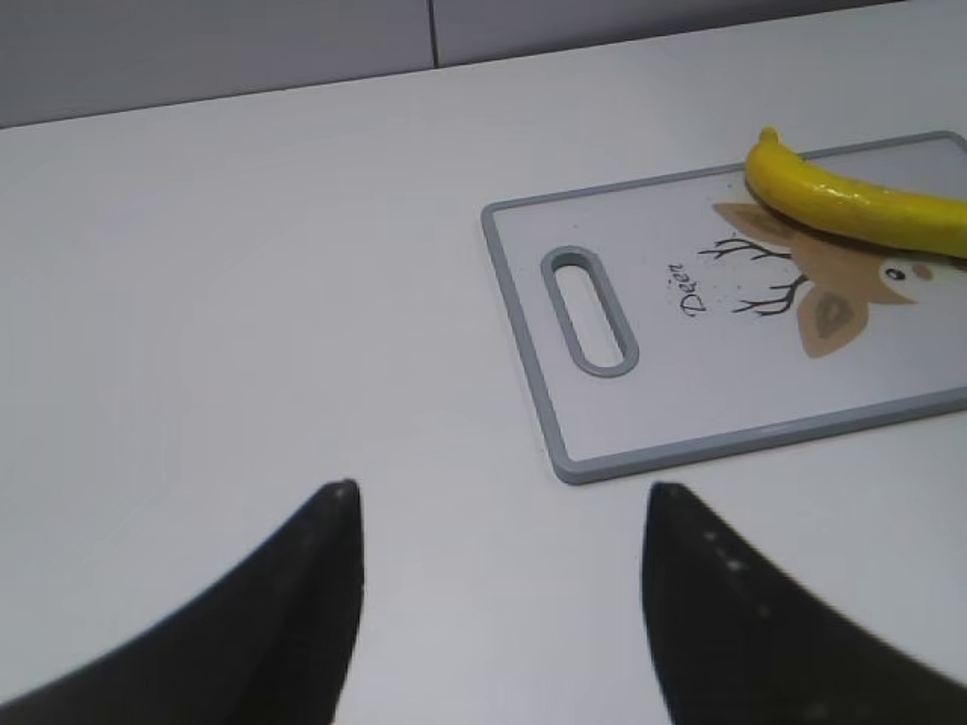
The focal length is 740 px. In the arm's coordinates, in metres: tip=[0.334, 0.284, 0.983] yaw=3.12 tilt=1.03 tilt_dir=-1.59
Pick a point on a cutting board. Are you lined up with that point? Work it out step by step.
Cutting board: at (763, 333)
Spot straight below the gripper: below the picture
Offset right in the picture ~ 0.157 m
Offset up in the picture ~ 0.229 m
Picture right, in the arm's axes = (cos(yaw), sin(yaw)) = (cos(3.12), sin(3.12)) = (-1.000, 0.022)
Picture up, in the arm's axes = (-sin(yaw), cos(yaw)) = (-0.022, -1.000)
Move = offset right * picture right + offset up * picture up = 0.157 * (-1.000, 0.022) + 0.229 * (-0.022, -1.000) = (-0.162, -0.226) m
Target = tip + move = (0.334, 0.284) + (-0.162, -0.226) = (0.172, 0.058) m
Distance to move = sqrt((-0.162)**2 + (-0.226)**2) = 0.278 m
Lined up (within 0.02 m)? 0.278 >= 0.02, so no
